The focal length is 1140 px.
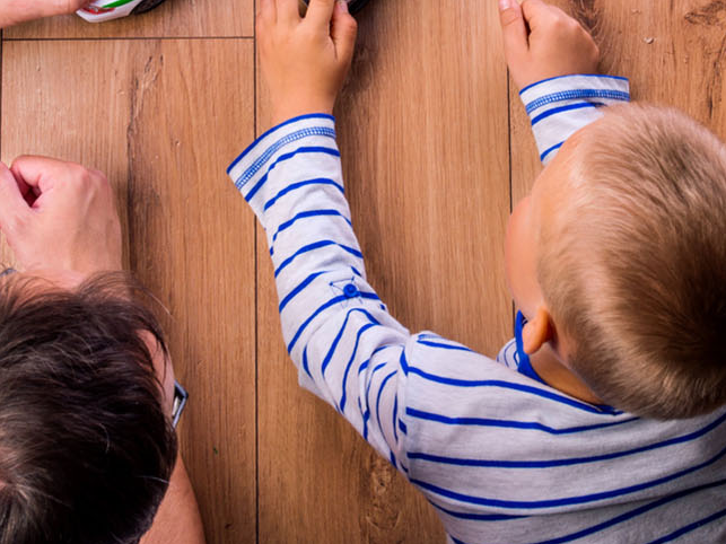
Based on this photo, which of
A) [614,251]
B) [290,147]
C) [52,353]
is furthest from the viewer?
[290,147]

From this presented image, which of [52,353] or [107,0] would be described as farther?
[107,0]

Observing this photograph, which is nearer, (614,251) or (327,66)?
(614,251)

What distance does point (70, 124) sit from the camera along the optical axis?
1011 millimetres

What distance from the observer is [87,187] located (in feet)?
3.14

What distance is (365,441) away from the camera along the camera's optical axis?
3.39ft

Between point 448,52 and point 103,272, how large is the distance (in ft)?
1.26

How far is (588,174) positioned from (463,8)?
1.19 feet

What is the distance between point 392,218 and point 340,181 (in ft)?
0.31

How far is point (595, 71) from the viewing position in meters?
1.07

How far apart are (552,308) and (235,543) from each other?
409 millimetres

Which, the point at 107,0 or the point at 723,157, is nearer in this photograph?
the point at 723,157

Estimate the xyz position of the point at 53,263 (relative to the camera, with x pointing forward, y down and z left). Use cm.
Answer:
(95, -1, 26)

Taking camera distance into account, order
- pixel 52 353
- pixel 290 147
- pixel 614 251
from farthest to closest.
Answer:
pixel 290 147, pixel 614 251, pixel 52 353

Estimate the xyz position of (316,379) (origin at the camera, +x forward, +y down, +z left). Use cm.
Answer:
(91, 8, 4)

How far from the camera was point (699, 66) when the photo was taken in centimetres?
109

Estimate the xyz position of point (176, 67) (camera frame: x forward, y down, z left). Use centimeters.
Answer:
(102, -19, 17)

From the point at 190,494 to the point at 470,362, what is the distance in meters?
0.27

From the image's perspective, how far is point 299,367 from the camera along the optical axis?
930 mm

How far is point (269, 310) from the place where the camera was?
102cm

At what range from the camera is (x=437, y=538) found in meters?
1.04

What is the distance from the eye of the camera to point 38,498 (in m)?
0.57

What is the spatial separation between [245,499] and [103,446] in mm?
442
